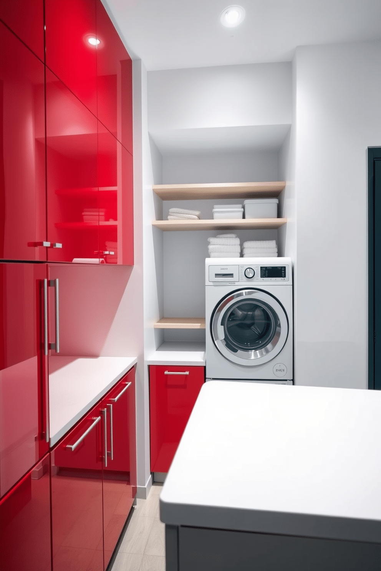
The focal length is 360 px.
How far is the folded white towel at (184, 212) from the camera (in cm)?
272.5
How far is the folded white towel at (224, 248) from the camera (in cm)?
270.5
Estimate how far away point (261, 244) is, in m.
2.682
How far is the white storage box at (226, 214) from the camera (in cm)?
267.2
